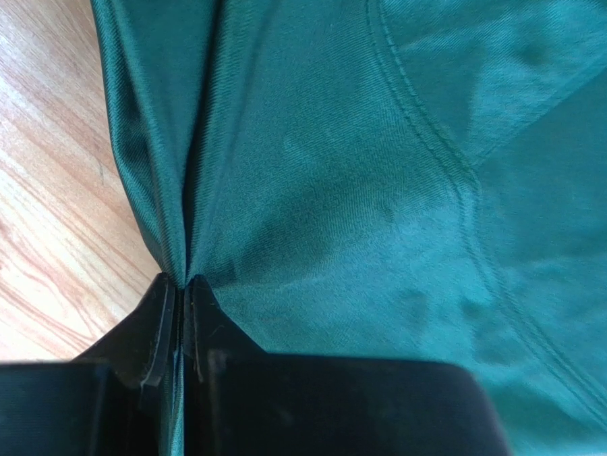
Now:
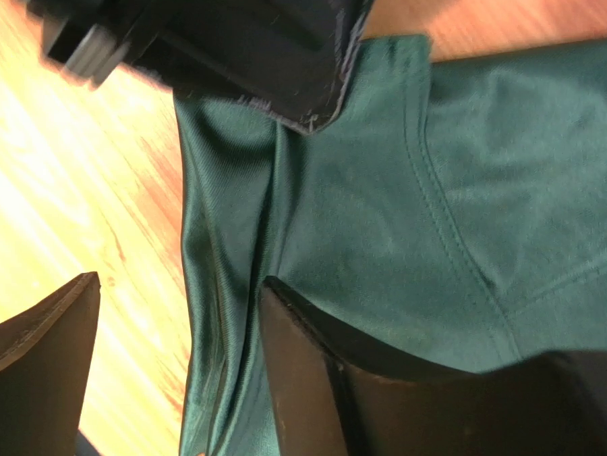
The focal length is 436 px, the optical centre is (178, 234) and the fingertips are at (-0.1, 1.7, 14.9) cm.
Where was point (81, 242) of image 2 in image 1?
out of view
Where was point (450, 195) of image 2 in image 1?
[403, 46]
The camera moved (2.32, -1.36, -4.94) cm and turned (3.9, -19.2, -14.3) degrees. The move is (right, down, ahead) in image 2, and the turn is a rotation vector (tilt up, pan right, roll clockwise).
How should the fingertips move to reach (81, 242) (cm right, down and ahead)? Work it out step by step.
Match in image 1: out of view, so can't triangulate
Depth by eye ≈ 20.1 cm
Right of the camera = (x − centre x) × depth / focal length = (81 − 178) × 20.1 / 436 = -4.5 cm
Down from the camera = (y − centre y) × depth / focal length = (242 − 234) × 20.1 / 436 = 0.4 cm
From the fingertips = (right, down, depth) − fingertips = (-4.5, 0.4, 20.1) − (-0.1, 1.7, 14.9) = (-4.4, -1.3, 5.2) cm
Between the fingers? no
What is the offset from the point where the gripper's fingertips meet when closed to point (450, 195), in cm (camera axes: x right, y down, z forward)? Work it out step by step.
Match in image 1: (403, 46)
Lens distortion: small
Without the rotation = (403, 46) rotated by (-3.9, 19.2, 14.3) degrees = (679, 128)
Parallax in x = 679 − 450 = 229 px
Pixels from centre = 679 − 178 = 501 px
Depth = (focal length × move right − pixels from centre × move ahead) / parallax = (436 × 2.32 − 501 × (-4.94)) / 229 = (1011.52 − (-2474.94)) / 229 = 3486.46 / 229 = 15.2 cm
Right of the camera = (x − centre x) × depth / focal length = (450 − 178) × 15.2 / 436 = 9.5 cm
Down from the camera = (y − centre y) × depth / focal length = (195 − 234) × 15.2 / 436 = -1.4 cm
From the fingertips = (right, down, depth) − fingertips = (9.5, -1.4, 15.2) − (-0.1, 1.7, 14.9) = (9.6, -3.1, 0.3) cm
Between the fingers? no
